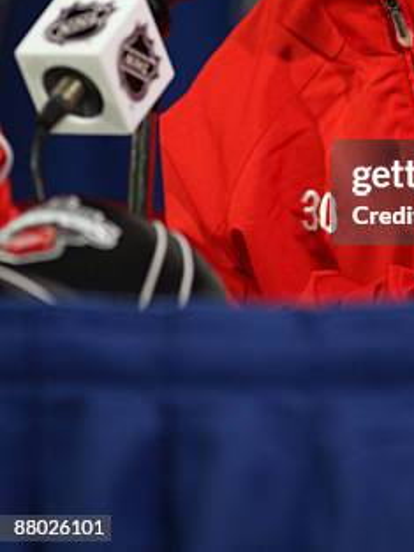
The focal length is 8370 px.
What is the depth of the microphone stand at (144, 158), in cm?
540.4
